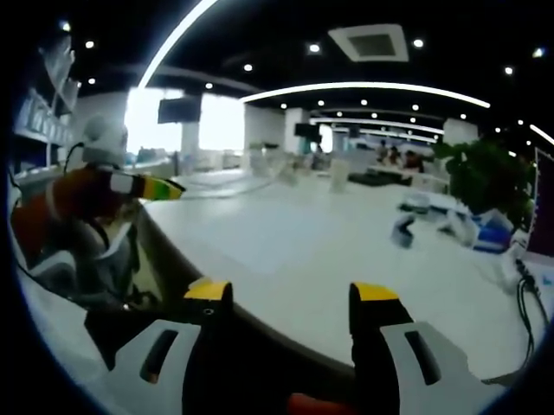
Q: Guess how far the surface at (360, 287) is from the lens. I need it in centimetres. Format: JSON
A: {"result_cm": 9}
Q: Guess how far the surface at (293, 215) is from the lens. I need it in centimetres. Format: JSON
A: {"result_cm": 44}
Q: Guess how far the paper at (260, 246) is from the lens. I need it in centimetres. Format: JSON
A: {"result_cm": 29}
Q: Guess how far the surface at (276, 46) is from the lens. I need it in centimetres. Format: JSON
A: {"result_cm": 251}
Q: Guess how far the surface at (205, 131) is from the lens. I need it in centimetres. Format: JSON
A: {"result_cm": 437}
